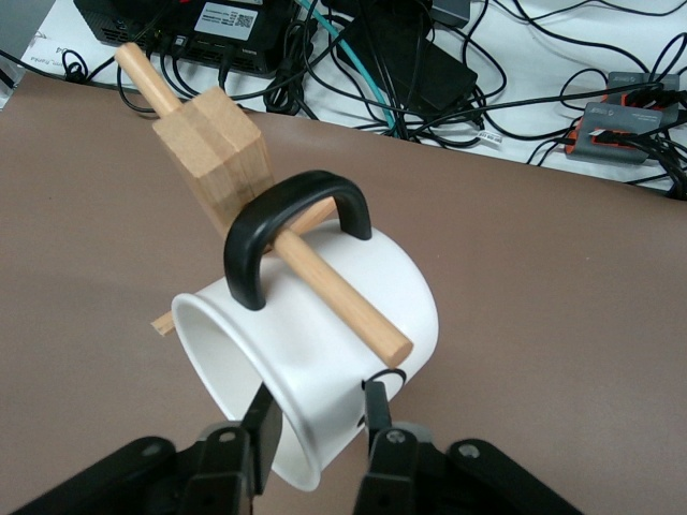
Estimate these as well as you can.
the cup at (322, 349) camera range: 6.0 in
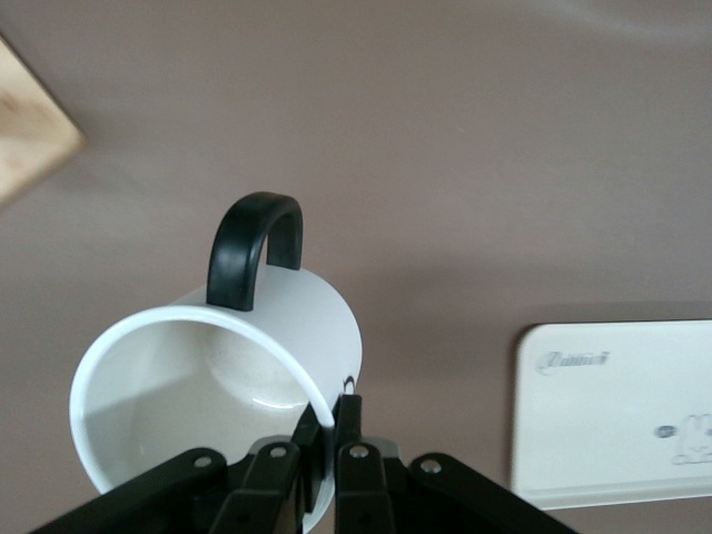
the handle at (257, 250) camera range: 5.5 in
